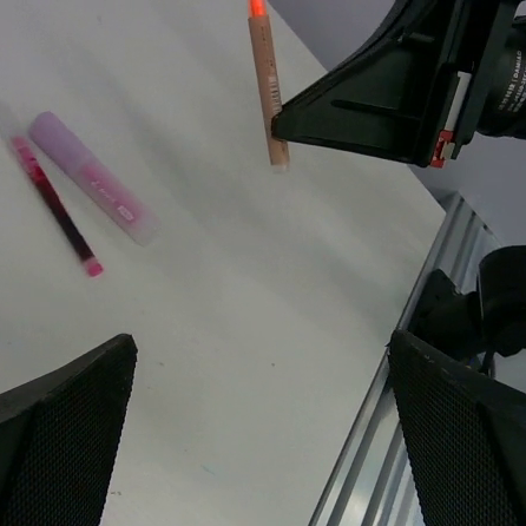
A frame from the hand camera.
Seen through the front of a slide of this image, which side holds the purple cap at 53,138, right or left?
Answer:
left
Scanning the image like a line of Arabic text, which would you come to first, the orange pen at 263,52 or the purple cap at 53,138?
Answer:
the orange pen
